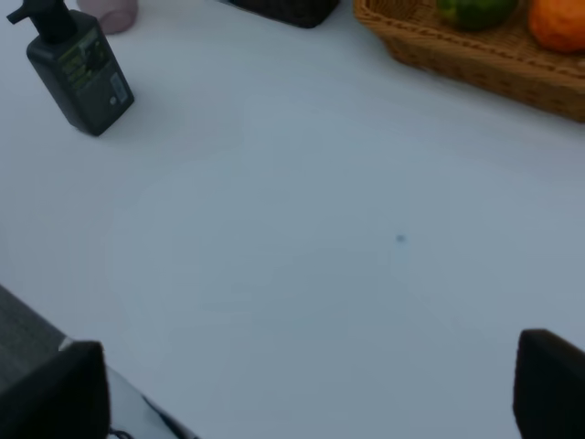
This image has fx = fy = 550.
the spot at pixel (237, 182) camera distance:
50.3 cm
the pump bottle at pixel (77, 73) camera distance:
49.3 cm
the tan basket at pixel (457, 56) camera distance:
48.4 cm
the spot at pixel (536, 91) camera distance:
48.2 cm
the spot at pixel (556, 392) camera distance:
10.1 cm
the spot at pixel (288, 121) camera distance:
54.0 cm
